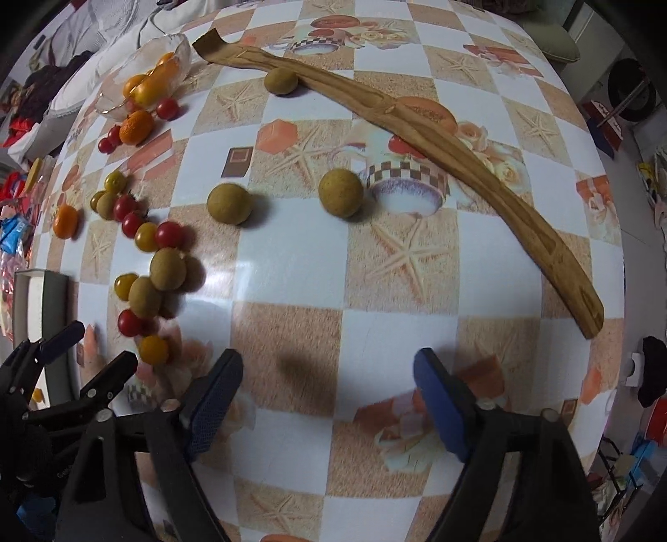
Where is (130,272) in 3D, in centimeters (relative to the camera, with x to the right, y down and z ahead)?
(-15.7, -1.0, 16.0)

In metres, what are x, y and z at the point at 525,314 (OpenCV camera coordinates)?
(0.125, 0.019, 0.126)

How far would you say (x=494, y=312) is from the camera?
130 millimetres

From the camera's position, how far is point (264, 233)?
0.490 feet

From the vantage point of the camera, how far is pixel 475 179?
0.128m

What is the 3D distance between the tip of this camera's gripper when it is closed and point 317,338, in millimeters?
14

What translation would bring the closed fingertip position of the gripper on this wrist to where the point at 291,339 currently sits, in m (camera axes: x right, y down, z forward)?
(-0.021, -0.005, 0.012)

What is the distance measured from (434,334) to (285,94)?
0.659 ft

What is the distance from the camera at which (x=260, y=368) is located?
14.2 centimetres

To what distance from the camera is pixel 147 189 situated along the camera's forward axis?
0.545ft

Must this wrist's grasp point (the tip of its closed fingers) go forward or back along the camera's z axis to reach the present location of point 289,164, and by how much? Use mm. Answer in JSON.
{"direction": "forward", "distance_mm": 23}

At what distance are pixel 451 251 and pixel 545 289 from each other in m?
0.078

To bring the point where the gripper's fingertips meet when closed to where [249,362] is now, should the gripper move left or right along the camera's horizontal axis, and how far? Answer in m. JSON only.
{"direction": "left", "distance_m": 0.047}

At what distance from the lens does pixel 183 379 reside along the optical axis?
14.7cm

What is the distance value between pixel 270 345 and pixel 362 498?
0.401 feet

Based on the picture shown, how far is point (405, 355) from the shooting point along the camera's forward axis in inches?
5.27

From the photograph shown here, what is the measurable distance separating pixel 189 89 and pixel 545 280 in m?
0.350

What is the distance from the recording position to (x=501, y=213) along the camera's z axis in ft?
0.421

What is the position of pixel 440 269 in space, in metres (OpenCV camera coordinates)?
(0.064, -0.009, 0.136)

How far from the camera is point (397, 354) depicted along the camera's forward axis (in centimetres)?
13.4

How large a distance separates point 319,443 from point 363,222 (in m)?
0.134

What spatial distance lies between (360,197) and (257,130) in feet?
0.327
